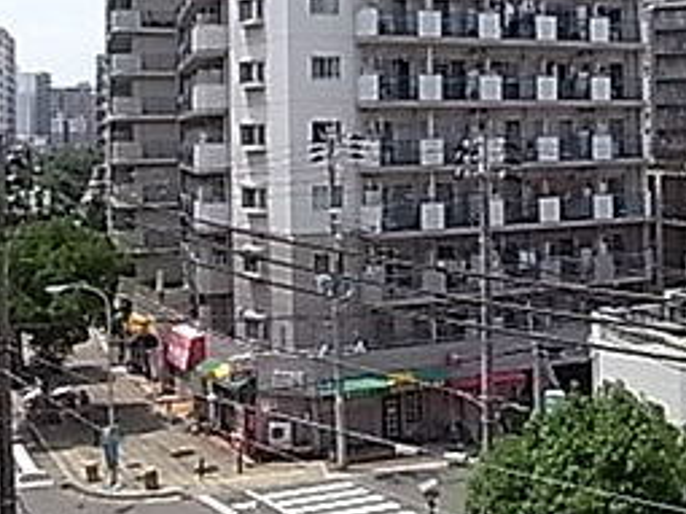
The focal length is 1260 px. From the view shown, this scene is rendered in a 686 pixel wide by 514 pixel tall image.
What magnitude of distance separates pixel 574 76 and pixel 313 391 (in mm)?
13823

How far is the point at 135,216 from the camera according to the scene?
177 ft

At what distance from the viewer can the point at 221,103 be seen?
4083cm

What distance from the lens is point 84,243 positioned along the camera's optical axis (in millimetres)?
38819

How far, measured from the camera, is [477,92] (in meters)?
38.8

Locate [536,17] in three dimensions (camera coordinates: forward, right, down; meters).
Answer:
(39.71, 6.19, -7.70)

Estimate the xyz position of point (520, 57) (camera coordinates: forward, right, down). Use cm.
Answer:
(4012, 571, -644)

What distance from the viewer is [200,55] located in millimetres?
41166

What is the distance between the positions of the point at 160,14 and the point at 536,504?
4082cm

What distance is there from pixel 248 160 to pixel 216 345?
19.2ft

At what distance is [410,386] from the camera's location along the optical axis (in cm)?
3584

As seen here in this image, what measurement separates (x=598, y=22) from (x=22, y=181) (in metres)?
27.8

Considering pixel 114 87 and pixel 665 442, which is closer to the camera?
pixel 665 442

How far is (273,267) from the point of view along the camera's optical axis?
38.2 metres

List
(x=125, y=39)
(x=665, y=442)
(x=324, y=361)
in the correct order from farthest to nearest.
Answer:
(x=125, y=39) > (x=324, y=361) > (x=665, y=442)

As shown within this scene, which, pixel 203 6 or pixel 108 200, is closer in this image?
pixel 203 6

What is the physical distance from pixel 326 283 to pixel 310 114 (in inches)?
194

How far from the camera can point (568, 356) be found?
3984 centimetres

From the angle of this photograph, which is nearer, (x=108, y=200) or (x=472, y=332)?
(x=472, y=332)

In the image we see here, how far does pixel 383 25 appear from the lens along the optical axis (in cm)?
3743

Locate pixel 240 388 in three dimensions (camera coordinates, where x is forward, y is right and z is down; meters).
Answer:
(36.06, -2.76, 3.60)

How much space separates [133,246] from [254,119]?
16643mm

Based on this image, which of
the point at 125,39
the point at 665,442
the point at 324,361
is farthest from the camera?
the point at 125,39
